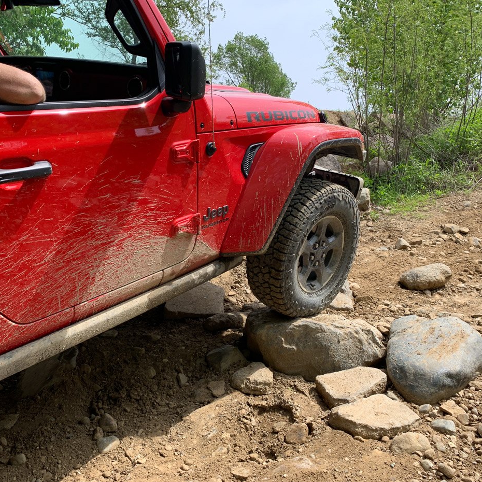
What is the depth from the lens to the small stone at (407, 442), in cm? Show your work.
Opposite edges: (389, 446), (429, 441)
Real size across the line of sight ≈ 18.2 cm
Size in pixels = √((429 - 389)² + (446 - 441)²) = 40 px
Focal length ≈ 500 px
Distance = focal length · real size / size in pixels = 500 · 18.2 / 40 = 227.5 cm
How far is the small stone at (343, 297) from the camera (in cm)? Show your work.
Opposite edges: (347, 279), (347, 311)
Real size across the line of sight ≈ 23.6 cm
Size in pixels = 311 - 279 = 32 px
Distance = focal length · real size / size in pixels = 500 · 23.6 / 32 = 368.8 cm
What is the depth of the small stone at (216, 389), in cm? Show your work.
Opposite edges: (207, 387), (225, 387)
Real size across the line of sight ≈ 10.5 cm
Size in pixels = 225 - 207 = 18 px
Distance = focal length · real size / size in pixels = 500 · 10.5 / 18 = 291.7 cm
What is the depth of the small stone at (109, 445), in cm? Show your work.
Opposite edges: (97, 446), (119, 441)
Real size across the line of sight ≈ 11.3 cm
Size in pixels = √((119 - 97)² + (446 - 441)²) = 23 px
Distance = focal length · real size / size in pixels = 500 · 11.3 / 23 = 245.7 cm
